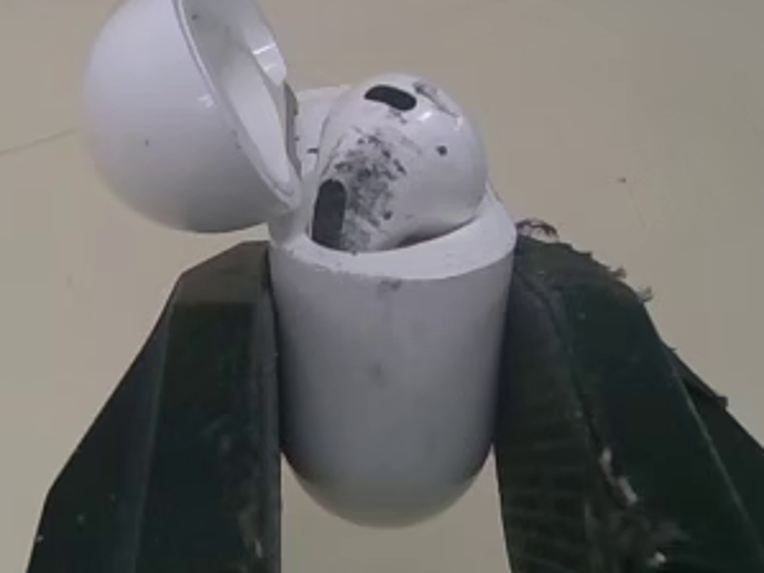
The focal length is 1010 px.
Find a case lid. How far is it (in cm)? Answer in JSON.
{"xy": [182, 90], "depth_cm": 7.1}
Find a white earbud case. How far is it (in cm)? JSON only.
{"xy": [379, 341], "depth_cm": 7.5}
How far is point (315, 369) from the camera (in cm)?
7.8
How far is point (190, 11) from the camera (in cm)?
7.4
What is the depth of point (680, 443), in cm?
6.4
